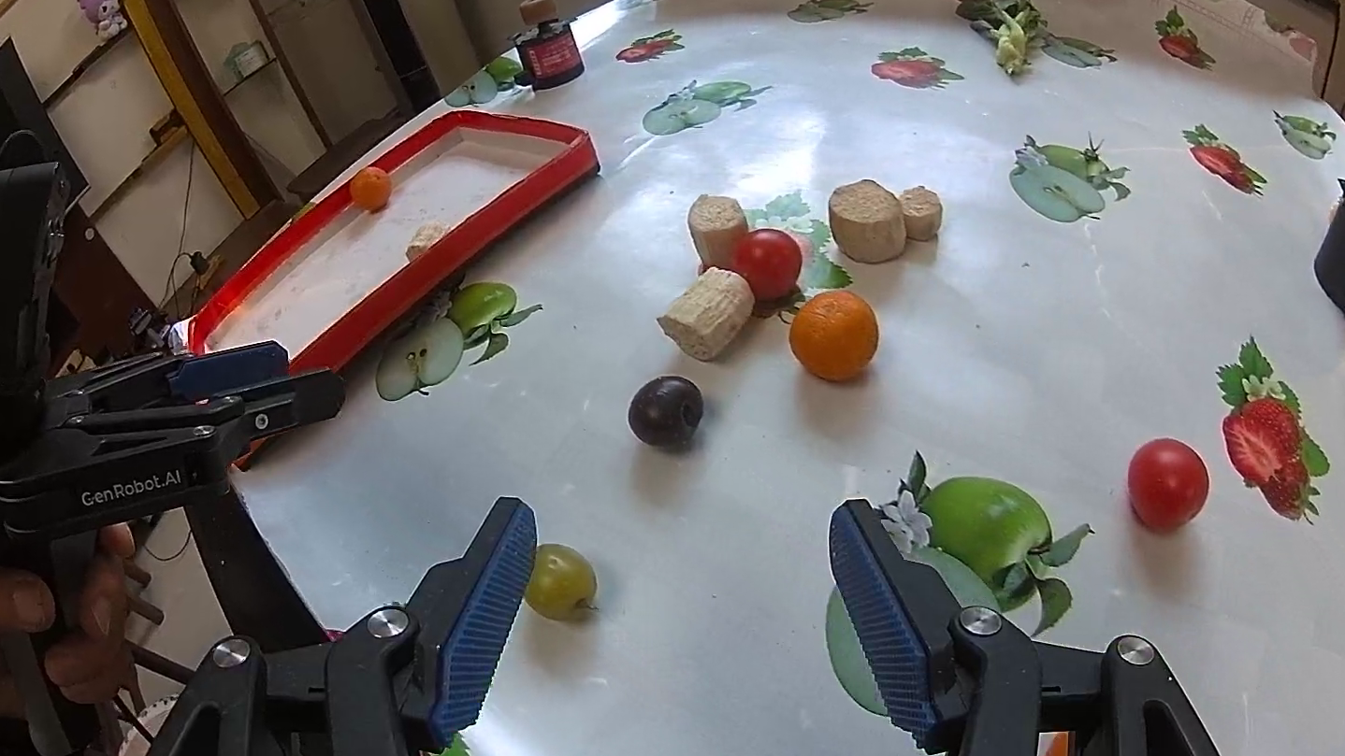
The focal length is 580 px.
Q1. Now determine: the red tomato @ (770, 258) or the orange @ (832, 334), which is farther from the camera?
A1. the red tomato

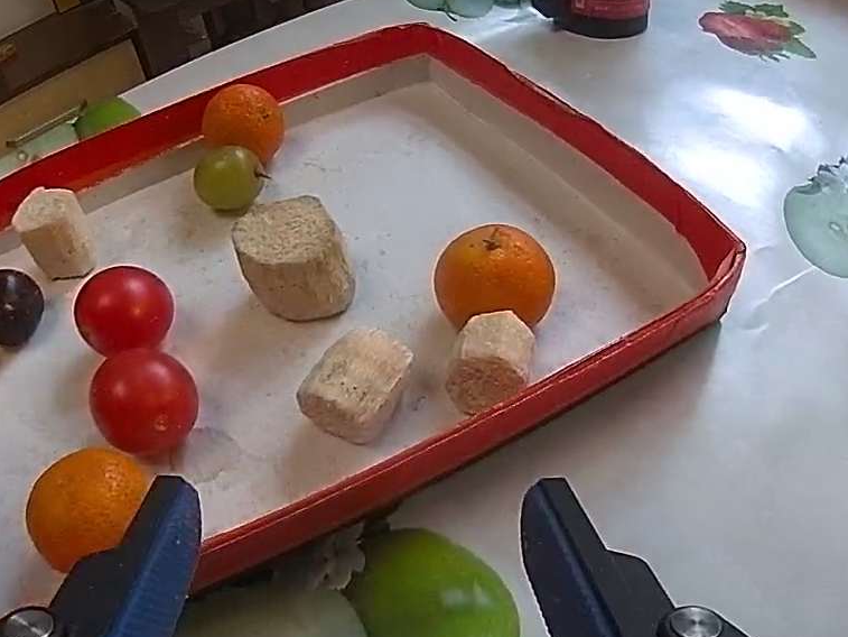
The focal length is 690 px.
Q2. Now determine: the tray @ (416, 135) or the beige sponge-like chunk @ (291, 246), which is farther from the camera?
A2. the tray

